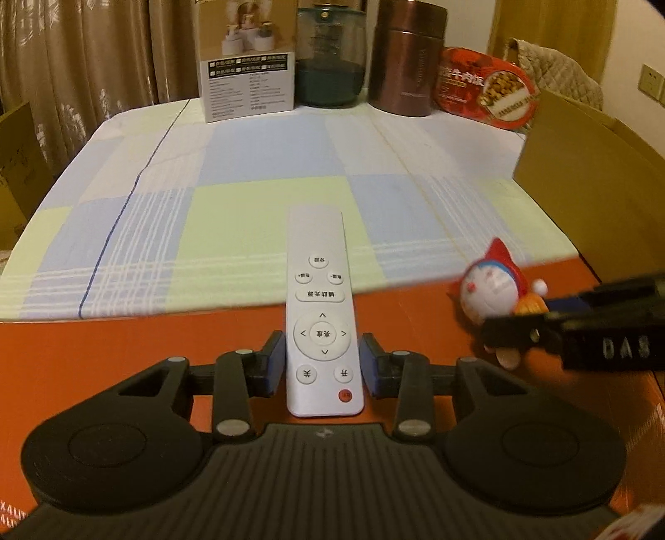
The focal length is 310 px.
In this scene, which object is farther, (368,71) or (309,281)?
(368,71)

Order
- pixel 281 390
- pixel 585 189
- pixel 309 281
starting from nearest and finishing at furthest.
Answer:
pixel 281 390 < pixel 309 281 < pixel 585 189

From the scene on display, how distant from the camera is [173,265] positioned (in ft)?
0.681

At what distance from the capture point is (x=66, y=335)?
15.9 centimetres

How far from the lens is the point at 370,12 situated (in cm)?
93.6

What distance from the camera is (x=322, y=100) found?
1.391 feet

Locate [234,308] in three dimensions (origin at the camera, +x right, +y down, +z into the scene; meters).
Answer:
(-0.057, 0.028, 0.190)

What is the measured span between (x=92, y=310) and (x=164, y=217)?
0.104 m

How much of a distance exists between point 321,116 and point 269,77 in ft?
0.308

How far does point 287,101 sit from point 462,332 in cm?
38.6

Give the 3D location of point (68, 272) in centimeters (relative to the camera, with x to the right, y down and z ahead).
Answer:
(-21.3, 0.7, 19.3)

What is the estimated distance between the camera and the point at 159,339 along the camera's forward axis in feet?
0.556

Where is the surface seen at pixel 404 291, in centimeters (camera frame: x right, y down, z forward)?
(5.4, 1.9, 20.7)

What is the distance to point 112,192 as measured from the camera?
0.266 metres

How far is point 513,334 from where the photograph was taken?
140 millimetres

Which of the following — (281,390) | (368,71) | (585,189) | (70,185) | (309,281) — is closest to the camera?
(281,390)

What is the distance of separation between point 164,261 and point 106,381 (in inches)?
3.91

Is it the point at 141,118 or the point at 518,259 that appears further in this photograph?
the point at 141,118

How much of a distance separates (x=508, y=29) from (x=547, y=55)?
0.111m

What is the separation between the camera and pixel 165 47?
86.1cm

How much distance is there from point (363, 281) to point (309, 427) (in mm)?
153

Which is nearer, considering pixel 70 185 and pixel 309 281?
pixel 309 281

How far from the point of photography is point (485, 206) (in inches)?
11.23
